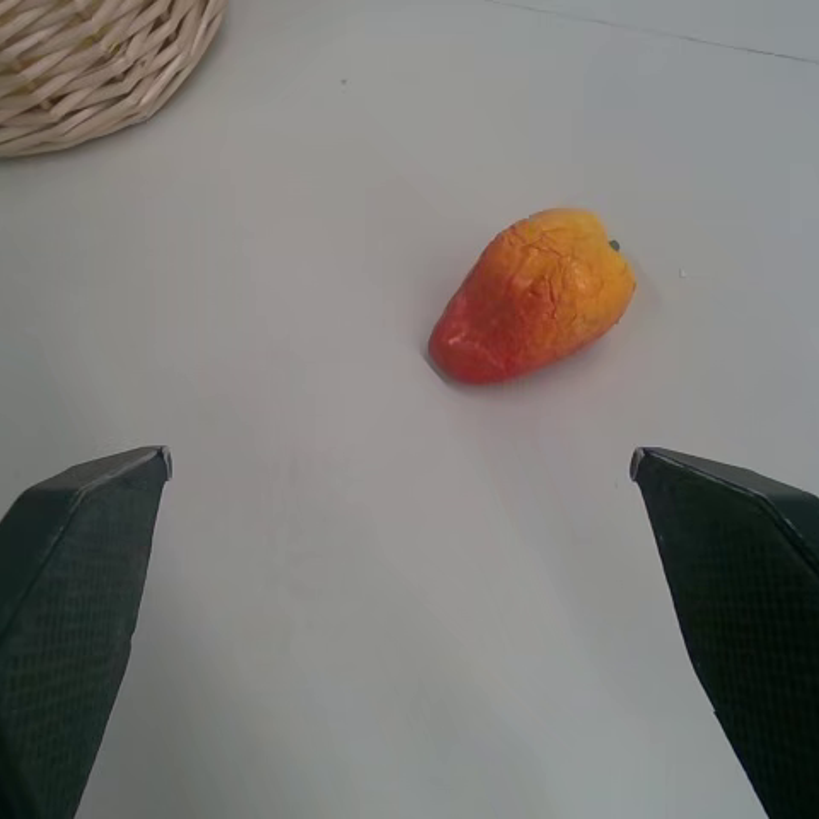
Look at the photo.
the red fruit located at (533, 294) - width = 44 millimeters.
approx. length of the red fruit located at (533, 294) = 71 millimeters.
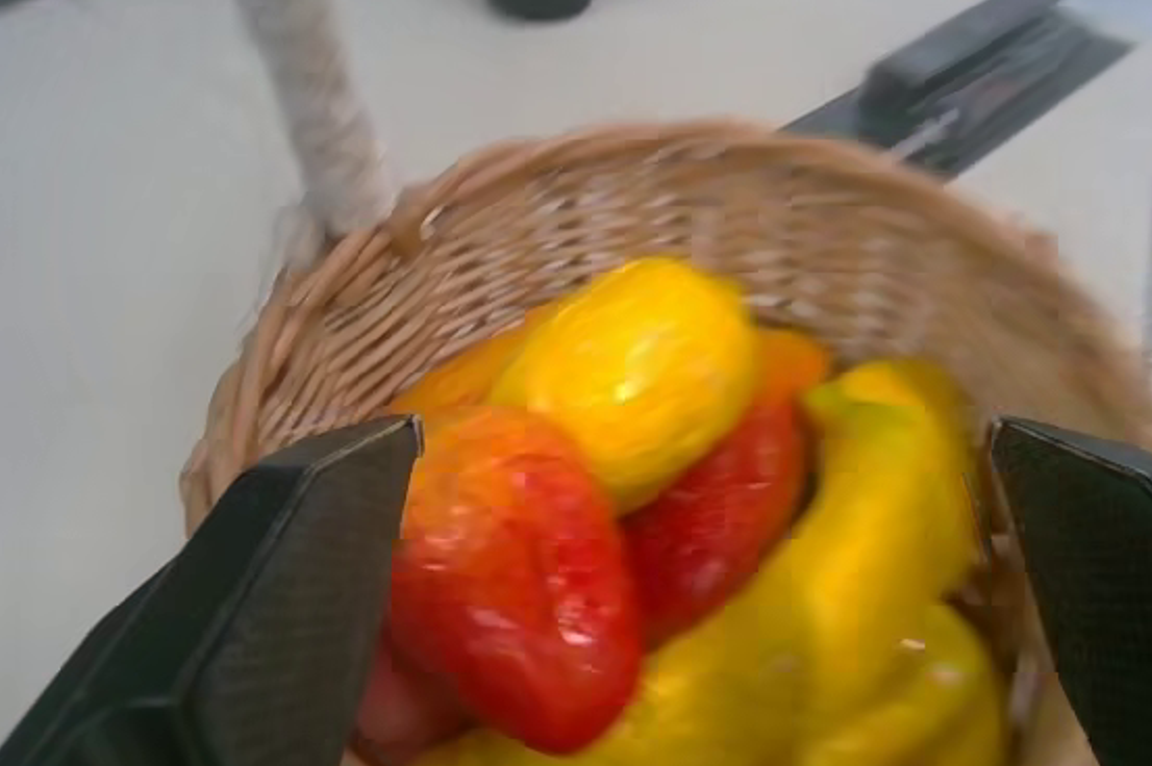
the lemon located at (628, 363) - width = 51 millimeters.
